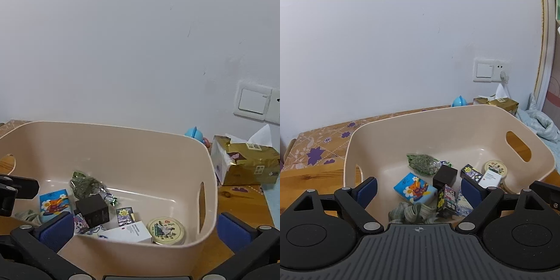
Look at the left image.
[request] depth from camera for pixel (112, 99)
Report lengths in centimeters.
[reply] 58.4 cm
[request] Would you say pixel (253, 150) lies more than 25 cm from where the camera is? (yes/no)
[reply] Yes
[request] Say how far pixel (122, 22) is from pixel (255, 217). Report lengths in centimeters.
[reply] 50.3 cm
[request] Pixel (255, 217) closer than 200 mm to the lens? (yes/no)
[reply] No
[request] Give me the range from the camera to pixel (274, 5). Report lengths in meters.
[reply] 0.394 m
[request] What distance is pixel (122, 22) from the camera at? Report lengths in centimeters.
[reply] 49.4 cm
